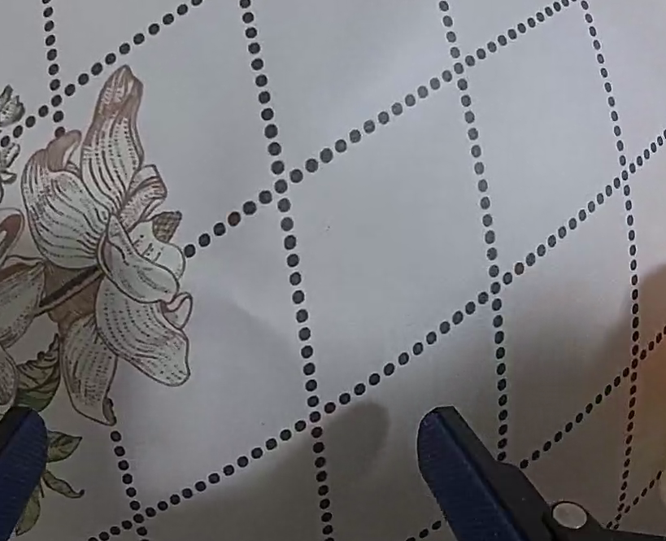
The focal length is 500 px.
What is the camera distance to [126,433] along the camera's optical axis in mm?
170

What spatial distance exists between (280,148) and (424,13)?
8.1 centimetres

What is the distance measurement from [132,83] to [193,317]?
89 mm

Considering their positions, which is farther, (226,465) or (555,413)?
(555,413)

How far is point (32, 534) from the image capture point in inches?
6.53

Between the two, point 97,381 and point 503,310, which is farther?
point 503,310

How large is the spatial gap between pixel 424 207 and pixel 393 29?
0.224ft

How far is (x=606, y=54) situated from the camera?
19.0 cm

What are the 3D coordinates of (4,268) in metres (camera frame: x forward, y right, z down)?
(0.158, -0.123, 0.000)

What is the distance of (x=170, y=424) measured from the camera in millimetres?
172

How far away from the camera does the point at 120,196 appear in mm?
164

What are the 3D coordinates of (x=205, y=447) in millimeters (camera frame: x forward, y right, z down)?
(175, -46, 67)

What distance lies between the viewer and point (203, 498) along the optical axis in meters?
0.18

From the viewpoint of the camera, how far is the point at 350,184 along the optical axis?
6.91 inches

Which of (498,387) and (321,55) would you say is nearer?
(321,55)

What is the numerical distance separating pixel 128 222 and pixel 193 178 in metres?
0.03

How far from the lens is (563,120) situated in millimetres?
188

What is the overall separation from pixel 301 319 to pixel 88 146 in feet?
0.33

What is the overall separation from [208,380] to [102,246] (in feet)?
0.20

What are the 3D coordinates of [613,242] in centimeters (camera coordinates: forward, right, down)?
(19.6, 12.6, -1.2)

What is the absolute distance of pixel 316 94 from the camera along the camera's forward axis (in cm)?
17.1
